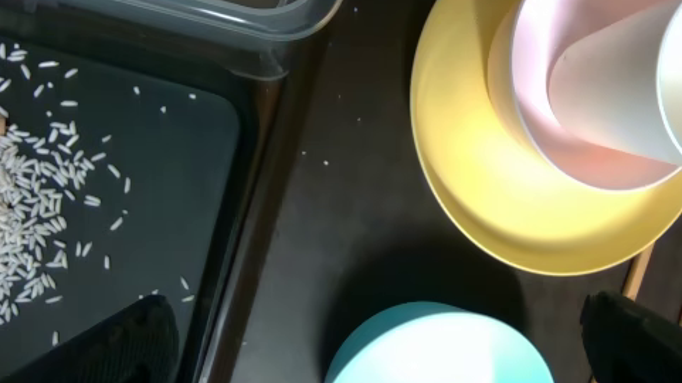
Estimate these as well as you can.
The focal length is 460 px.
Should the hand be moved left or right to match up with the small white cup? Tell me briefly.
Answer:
Right, I think.
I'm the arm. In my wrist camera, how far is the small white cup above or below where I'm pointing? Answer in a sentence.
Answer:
Offset is 1.3 centimetres up.
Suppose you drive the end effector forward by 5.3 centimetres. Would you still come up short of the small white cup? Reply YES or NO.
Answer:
YES.
